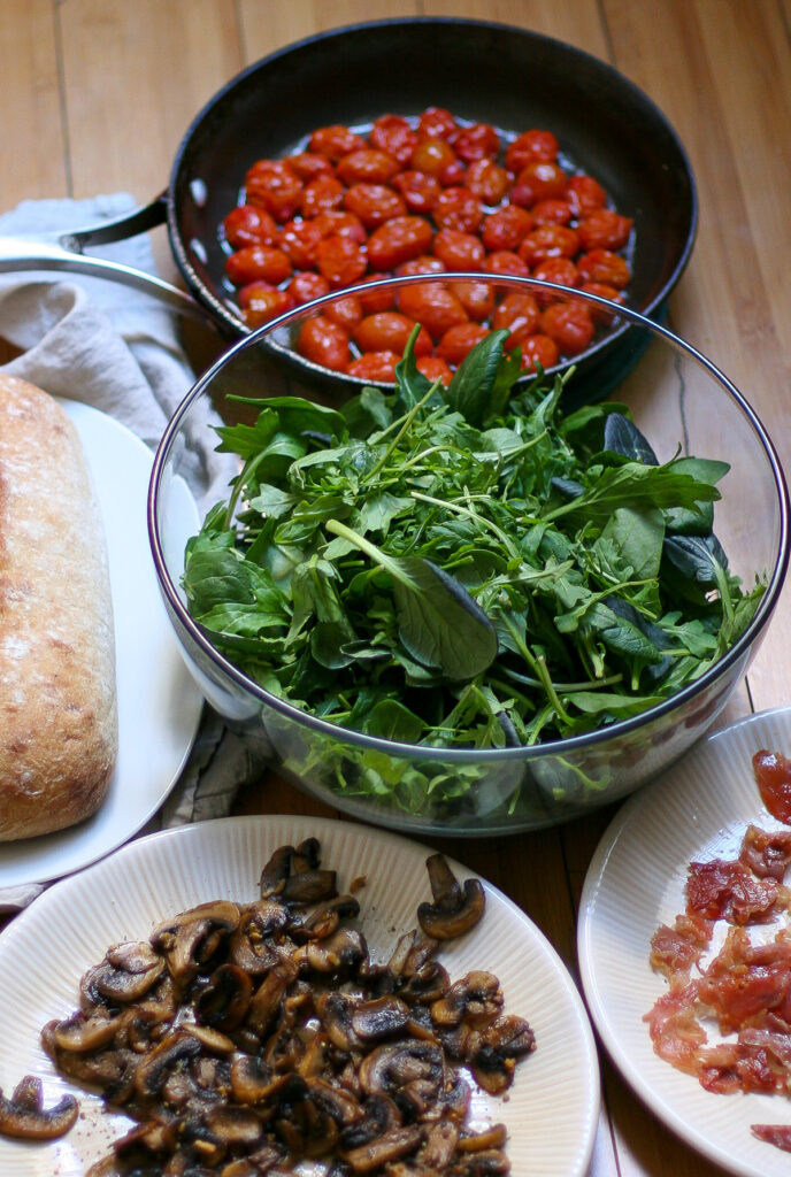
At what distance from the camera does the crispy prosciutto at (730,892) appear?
Approximately 70.1cm.
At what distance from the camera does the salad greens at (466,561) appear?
Approximately 67.1cm.
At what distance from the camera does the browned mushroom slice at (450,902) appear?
Approximately 68.8cm.
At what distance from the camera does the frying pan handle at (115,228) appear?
Approximately 86.3cm.
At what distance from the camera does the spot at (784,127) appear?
Approximately 94.2cm.
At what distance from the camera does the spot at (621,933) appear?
Approximately 69.1cm.
